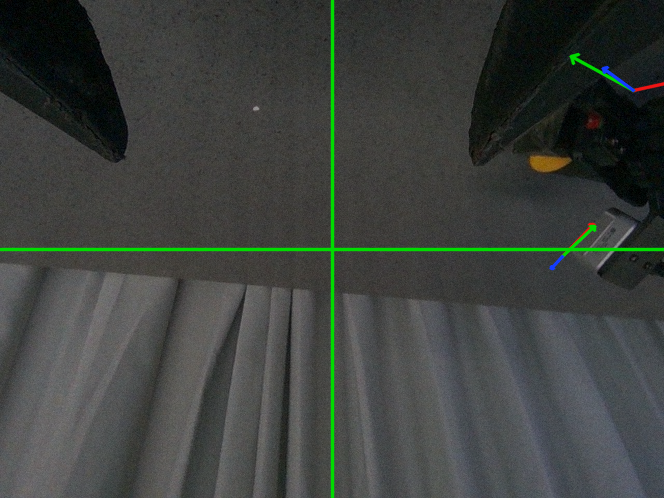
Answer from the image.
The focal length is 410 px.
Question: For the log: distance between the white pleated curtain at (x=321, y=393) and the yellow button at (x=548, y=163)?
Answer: 44.5 cm

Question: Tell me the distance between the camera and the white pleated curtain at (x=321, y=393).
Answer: 61.1 cm

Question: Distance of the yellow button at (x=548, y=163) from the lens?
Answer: 32.7 cm

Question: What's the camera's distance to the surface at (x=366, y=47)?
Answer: 32.1 cm

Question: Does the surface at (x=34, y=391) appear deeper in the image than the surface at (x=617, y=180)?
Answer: yes

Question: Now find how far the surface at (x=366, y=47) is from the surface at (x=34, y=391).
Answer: 54.7 cm

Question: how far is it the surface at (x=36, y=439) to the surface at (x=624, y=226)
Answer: 60.7 cm

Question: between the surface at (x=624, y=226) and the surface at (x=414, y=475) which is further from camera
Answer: the surface at (x=414, y=475)

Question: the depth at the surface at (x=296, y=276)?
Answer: 64.1 cm

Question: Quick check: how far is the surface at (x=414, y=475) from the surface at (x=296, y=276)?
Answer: 33.2 cm

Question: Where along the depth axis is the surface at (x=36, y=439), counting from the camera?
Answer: 46.7 cm

